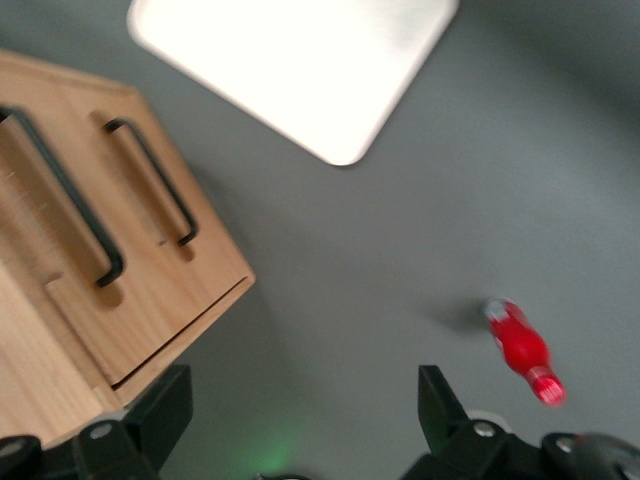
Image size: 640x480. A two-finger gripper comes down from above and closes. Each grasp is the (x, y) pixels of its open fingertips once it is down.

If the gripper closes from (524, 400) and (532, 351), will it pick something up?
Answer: Yes

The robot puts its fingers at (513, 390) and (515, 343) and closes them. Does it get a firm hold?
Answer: No

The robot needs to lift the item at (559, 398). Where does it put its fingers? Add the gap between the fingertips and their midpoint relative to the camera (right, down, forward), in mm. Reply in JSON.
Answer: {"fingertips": [[503, 369], [578, 373]], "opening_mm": 75, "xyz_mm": [232, 141, 412]}

